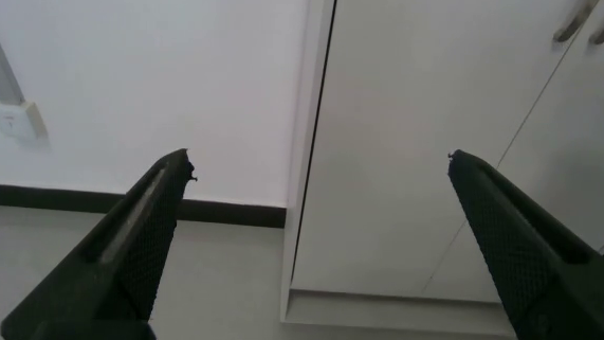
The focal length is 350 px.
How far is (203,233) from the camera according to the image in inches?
28.82

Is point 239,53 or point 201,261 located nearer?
point 239,53

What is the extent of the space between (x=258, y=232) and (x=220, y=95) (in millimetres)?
311

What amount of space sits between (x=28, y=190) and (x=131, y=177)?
225mm

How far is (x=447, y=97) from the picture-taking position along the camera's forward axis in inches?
13.62

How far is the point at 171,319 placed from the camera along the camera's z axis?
0.60 metres

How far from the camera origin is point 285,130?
2.081ft

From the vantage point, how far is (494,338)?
0.67m

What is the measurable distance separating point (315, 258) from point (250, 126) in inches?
10.72

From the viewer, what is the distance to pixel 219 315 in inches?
24.37

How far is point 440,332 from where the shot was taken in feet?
2.17

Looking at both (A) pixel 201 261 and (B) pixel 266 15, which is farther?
(A) pixel 201 261

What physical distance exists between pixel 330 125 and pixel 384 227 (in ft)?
0.59

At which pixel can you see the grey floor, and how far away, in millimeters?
(221, 275), 672 millimeters

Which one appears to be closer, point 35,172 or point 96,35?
point 96,35

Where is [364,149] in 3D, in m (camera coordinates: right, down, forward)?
(0.068, -0.022, 0.379)

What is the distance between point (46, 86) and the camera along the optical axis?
0.57m

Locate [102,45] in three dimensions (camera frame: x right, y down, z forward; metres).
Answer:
(-0.321, -0.201, 0.540)
